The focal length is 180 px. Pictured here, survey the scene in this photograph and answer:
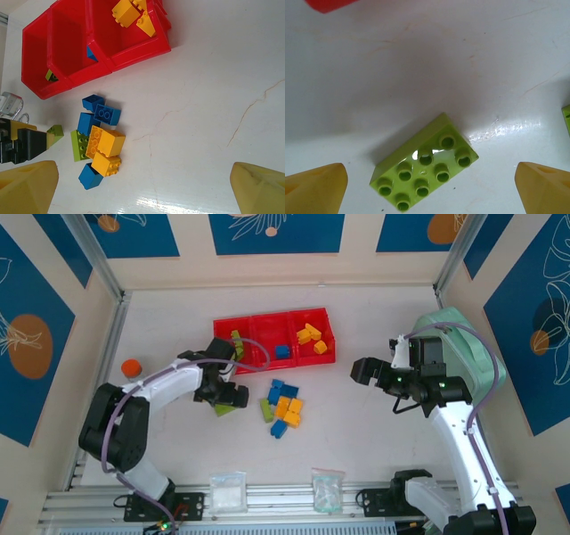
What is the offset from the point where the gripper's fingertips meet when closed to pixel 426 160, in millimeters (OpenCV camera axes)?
(-2, -3, 9)

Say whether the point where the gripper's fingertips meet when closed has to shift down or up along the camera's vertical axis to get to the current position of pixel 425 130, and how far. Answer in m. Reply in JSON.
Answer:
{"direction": "up", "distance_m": 0.020}

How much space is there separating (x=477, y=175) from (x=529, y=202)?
2.04 inches

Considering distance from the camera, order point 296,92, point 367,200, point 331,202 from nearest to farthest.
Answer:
point 331,202 → point 296,92 → point 367,200

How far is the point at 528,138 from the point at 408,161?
0.089m

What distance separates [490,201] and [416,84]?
112 millimetres

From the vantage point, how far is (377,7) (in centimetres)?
9.7

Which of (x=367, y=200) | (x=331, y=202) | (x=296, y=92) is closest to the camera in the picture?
(x=331, y=202)

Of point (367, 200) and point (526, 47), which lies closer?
point (526, 47)

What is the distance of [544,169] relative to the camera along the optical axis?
0.265ft

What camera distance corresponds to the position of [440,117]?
11.2 centimetres

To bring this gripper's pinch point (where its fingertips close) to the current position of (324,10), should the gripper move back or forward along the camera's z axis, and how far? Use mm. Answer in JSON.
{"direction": "back", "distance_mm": 20}

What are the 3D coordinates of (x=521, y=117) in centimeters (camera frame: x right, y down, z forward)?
(6.5, 0.7, 12.1)

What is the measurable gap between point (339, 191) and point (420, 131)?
5.6 centimetres

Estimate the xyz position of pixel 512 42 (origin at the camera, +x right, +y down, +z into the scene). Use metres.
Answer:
(0.052, -0.039, 0.107)

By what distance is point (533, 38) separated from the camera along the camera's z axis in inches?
4.21

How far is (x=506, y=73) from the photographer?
0.367ft

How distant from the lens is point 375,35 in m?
0.101

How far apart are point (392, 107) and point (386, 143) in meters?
0.026

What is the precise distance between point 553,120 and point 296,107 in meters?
0.174

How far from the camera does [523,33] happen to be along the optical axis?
106 millimetres

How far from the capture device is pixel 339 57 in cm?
10.3

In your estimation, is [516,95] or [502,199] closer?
[516,95]

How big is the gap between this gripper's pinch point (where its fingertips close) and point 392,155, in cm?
3.5

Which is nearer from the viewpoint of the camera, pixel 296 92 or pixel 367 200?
pixel 296 92

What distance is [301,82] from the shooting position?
0.346 feet

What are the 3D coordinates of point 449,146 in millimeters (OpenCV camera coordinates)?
(12, 23, 99)
